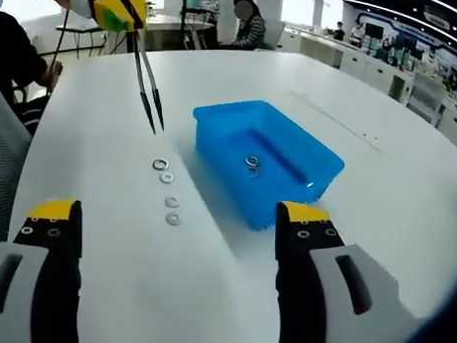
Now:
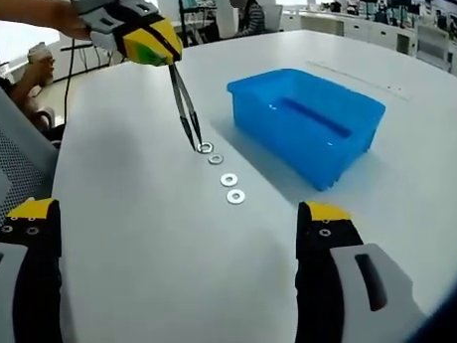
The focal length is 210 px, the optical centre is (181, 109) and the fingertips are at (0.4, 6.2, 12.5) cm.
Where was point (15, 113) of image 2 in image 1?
out of view
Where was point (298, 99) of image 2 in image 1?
[265, 133]
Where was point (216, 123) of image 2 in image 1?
[178, 141]
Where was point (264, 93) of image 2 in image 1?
[229, 123]
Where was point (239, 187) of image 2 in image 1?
[180, 210]
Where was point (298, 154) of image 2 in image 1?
[242, 193]
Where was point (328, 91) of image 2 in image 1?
[292, 133]
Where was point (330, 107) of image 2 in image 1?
[292, 149]
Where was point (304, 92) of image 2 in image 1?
[270, 128]
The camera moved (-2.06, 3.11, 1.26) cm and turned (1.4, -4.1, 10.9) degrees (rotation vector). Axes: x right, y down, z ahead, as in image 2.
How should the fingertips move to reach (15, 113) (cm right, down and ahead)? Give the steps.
In image 1: out of view, so can't triangulate
Depth ≈ 22.6 cm
Right of the camera ≈ -23.1 cm
Down from the camera ≈ 0.6 cm
From the fingertips = (right, down, depth) - fingertips = (-23.1, 0.6, 22.6) - (0.4, 6.2, 12.5) = (-23.5, -5.6, 10.1) cm
Would the fingertips close on that exact spot? no
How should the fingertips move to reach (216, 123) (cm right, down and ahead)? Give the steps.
In image 1: (178, 141)
Lens distortion: small
Without the rotation = (178, 141) rotated by (-1.4, 4.1, -10.9) degrees = (200, 145)
Parallax in y = 145 - 123 = 22 px
Pixels from centre = 145 - 109 = 36 px
Depth = (focal length × move down - pixels from centre × move ahead) / parallax = (210 × 3.11 - 36 × 1.26) / 22 = (653.1 - 45.36) / 22 = 607.74 / 22 = 27.6 cm
Right of the camera = (x - centre x) × depth / focal length = (216 - 181) × 27.6 / 210 = 4.6 cm
Down from the camera = (y - centre y) × depth / focal length = (123 - 109) × 27.6 / 210 = 1.8 cm
From the fingertips = (right, down, depth) - fingertips = (4.6, 1.8, 27.6) - (0.4, 6.2, 12.5) = (4.2, -4.4, 15.1) cm
Would the fingertips close on that exact spot? no
